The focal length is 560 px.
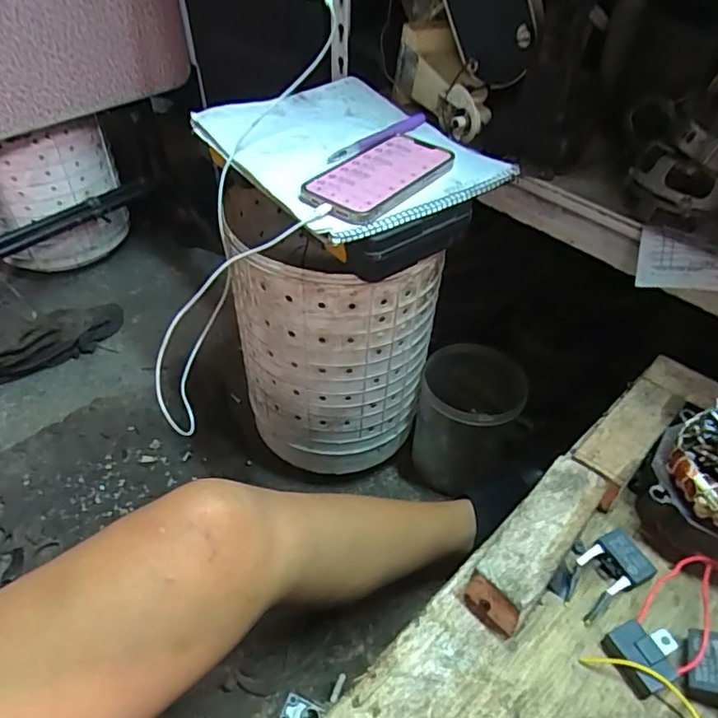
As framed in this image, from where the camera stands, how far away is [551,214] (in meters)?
0.61

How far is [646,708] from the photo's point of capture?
1.076ft

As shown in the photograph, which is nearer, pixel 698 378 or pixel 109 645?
pixel 109 645

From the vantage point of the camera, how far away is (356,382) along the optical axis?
25.56 inches

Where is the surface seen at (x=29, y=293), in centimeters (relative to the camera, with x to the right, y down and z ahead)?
(-66.0, -13.1, 111.9)

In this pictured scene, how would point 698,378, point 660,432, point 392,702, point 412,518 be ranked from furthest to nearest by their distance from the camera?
point 412,518 → point 698,378 → point 660,432 → point 392,702

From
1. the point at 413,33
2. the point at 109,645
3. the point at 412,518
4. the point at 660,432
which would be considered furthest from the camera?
the point at 413,33

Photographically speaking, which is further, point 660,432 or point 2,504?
point 2,504

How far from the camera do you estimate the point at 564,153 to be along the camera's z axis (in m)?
0.61

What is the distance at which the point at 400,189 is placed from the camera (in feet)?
1.72

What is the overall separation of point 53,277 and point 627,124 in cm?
106.3

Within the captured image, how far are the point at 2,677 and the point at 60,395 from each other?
0.66 meters

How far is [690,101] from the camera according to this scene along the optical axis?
1.784ft

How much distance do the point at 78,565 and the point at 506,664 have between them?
289 millimetres

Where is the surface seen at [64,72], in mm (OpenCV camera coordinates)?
(-438, -425, 831)

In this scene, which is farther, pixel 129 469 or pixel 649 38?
pixel 129 469

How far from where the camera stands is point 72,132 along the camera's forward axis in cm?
96.2

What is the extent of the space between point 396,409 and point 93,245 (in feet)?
2.50

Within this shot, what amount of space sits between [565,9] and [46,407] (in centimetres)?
89.2

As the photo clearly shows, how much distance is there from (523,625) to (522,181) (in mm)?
436

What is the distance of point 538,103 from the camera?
605 millimetres

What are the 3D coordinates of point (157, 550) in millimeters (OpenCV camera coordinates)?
(-140, 133, 388)

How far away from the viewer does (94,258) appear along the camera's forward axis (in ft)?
3.75
